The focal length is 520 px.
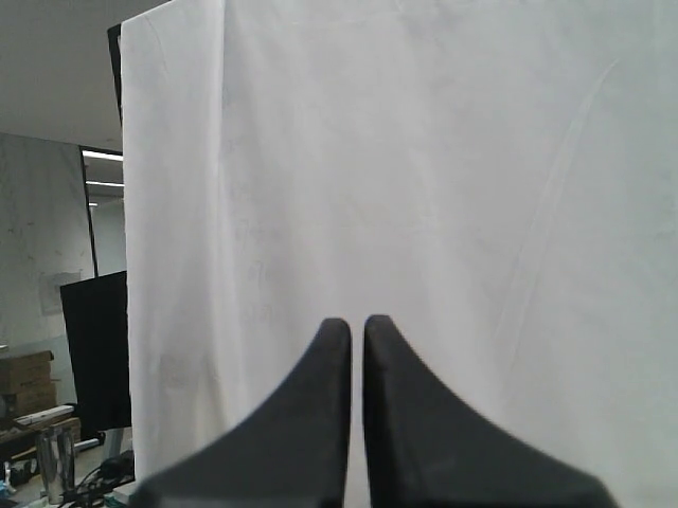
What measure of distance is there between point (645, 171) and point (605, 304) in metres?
0.07

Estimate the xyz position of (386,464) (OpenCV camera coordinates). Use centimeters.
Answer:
(0.7, 3.3, 7.5)

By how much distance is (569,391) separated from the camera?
27.4 centimetres

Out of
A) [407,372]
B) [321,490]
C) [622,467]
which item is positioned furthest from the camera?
[622,467]

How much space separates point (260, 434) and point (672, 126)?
283mm

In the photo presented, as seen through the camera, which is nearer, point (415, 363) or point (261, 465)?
point (261, 465)

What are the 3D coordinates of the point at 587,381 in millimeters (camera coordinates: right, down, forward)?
(129, 77, 273)

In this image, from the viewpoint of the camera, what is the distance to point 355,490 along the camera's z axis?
19.7 cm

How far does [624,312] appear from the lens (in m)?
0.27

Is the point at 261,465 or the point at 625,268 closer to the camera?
the point at 261,465

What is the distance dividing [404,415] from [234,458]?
0.03m

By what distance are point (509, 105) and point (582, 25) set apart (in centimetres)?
5.2

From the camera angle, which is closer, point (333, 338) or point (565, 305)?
point (333, 338)

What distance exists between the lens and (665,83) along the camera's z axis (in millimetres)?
267

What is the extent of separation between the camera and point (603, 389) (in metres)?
0.27

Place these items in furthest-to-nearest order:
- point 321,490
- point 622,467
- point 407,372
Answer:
1. point 622,467
2. point 407,372
3. point 321,490

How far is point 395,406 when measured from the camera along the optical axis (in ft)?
0.25

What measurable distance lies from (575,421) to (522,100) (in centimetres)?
17.3

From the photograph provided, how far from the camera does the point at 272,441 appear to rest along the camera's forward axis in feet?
0.22

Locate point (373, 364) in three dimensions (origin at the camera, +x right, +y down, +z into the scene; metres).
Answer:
(0.006, 0.023, 0.093)

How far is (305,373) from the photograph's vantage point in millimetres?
89

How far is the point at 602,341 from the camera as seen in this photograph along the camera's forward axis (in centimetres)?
27.3

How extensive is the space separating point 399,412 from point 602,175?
250 mm
